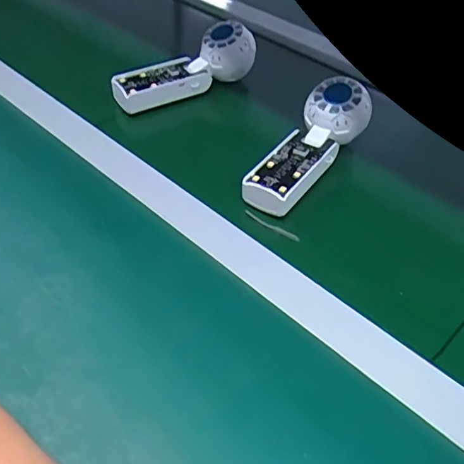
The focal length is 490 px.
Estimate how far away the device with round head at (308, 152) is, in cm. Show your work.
Edges: (359, 81), (258, 210)
True span: about 15.3 cm
Apparent span = sqrt((359 - 258)^2 + (210 - 81)^2) = 164 px
Distance from the camera = focal length * true span / apparent span = 490 * 15.3 / 164 = 45.7 cm
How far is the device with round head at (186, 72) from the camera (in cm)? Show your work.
Edges: (119, 106), (254, 38)
True span: about 16.9 cm
Apparent span = sqrt((254 - 119)^2 + (106 - 38)^2) = 151 px
Distance from the camera = focal length * true span / apparent span = 490 * 16.9 / 151 = 54.8 cm
